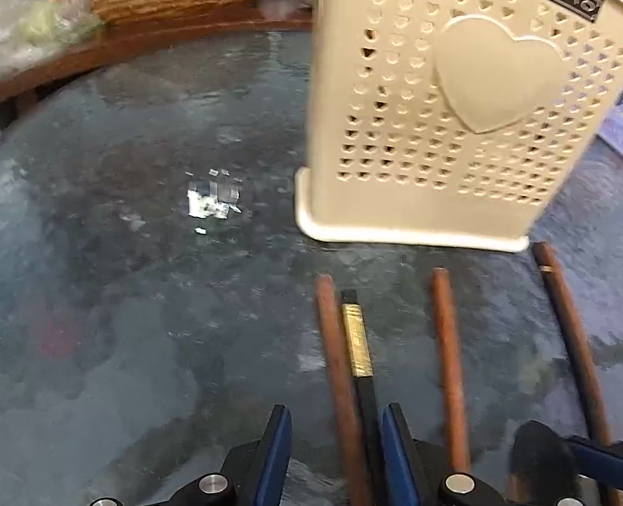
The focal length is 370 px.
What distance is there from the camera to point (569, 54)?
0.106 m

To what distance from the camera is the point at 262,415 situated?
126mm

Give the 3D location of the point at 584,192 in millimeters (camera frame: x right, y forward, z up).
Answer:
(244, 271, 67)

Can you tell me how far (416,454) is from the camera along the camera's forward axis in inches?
3.30

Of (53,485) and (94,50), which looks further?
(94,50)

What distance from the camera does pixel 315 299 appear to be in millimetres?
164

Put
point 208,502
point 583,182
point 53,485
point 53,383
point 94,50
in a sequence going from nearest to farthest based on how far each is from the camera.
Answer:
point 208,502 → point 53,485 → point 53,383 → point 583,182 → point 94,50

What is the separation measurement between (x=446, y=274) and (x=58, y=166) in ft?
0.907

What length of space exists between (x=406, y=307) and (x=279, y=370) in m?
0.064

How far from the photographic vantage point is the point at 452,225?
0.604 ft

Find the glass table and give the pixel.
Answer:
[66, 335]

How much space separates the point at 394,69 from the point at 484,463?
15.1 cm

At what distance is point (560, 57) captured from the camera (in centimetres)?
10.7

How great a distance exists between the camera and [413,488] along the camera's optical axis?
2.82 inches

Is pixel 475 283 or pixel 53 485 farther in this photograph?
pixel 475 283

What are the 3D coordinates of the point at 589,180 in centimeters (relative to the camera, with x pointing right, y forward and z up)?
(27.0, 29.1, 8.6)

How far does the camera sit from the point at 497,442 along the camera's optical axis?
0.399 feet

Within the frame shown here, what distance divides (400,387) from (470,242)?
0.311 feet
